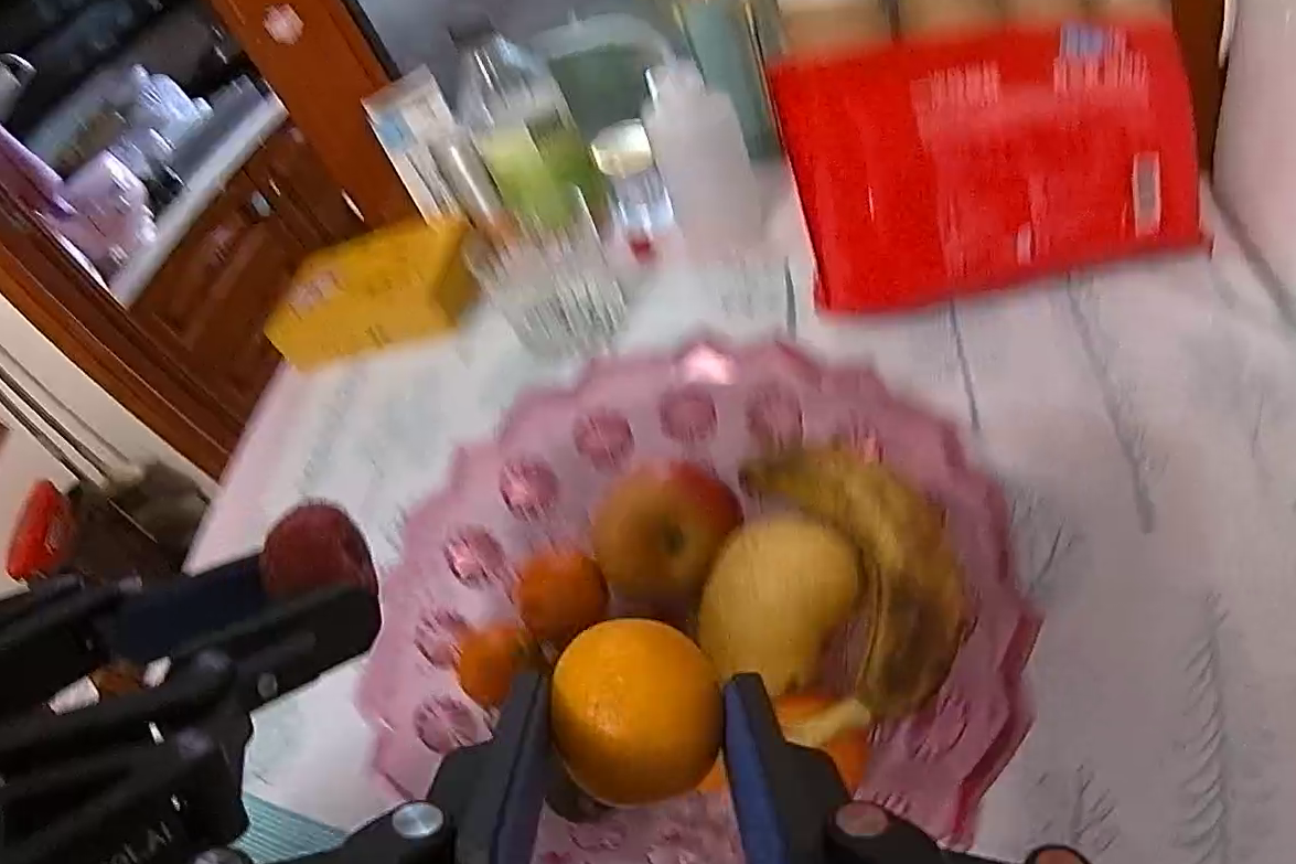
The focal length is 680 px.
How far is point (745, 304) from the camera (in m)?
0.414
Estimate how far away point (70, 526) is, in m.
0.957
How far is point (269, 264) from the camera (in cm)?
130.1
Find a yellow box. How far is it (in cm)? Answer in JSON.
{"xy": [403, 281], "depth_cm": 46.7}
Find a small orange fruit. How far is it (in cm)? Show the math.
Position in the image: (563, 595)
Endpoints: (523, 617), (598, 567)
Apparent size = sqrt((598 - 523)**2 + (617 - 567)**2) = 90 px
Actual size ~ 4.0 cm
Depth = focal length * actual size / apparent size = 680 * 4.0 / 90 = 30.2 cm
